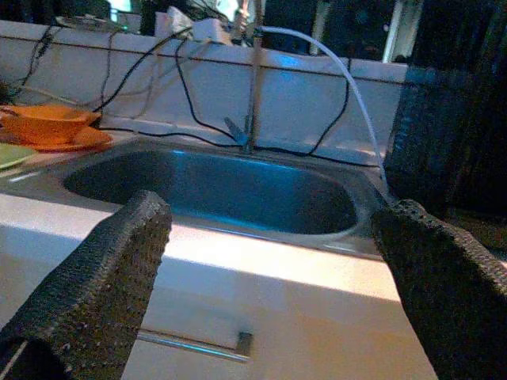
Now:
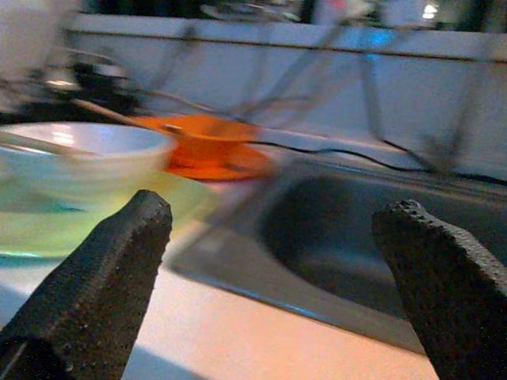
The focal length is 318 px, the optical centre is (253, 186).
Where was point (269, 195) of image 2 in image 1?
[93, 159]
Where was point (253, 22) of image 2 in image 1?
[99, 31]
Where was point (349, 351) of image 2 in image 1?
[71, 213]
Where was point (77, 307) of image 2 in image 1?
on the gripper
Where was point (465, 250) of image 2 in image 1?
on the gripper
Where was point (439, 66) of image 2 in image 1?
[233, 69]
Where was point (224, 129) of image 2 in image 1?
[73, 116]
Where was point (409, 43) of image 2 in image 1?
[210, 53]
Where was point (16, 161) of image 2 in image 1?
out of view
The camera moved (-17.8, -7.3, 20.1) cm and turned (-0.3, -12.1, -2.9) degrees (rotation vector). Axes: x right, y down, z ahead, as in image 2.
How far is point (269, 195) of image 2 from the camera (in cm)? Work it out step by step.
Match in image 1: (93, 159)
Lens distortion: small
Corrected for the turn = (93, 159) rotated by (0.3, 12.1, 2.9) degrees = (171, 154)
Parallax in x = 171 − 269 = -98 px
Pixels from centre = 171 − 253 = -82 px
Depth = (focal length × move right − pixels from centre × move ahead) ÷ parallax = (318 × (-17.8) − (-82) × 20.1) ÷ (-98) = (-5660.4 − (-1648.2)) ÷ (-98) = -4012.2 ÷ (-98) = 40.9 cm
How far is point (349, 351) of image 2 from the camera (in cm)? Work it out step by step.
Match in image 1: (71, 213)
Lens distortion: small
Corrected for the turn = (71, 213) rotated by (0.3, 12.1, 2.9) degrees = (151, 202)
Parallax in x = 151 − 349 = -198 px
Pixels from centre = 151 − 253 = -102 px
Depth = (focal length × move right − pixels from centre × move ahead) ÷ parallax = (318 × (-17.8) − (-102) × 20.1) ÷ (-198) = (-5660.4 − (-2050.2)) ÷ (-198) = -3610.2 ÷ (-198) = 18.2 cm
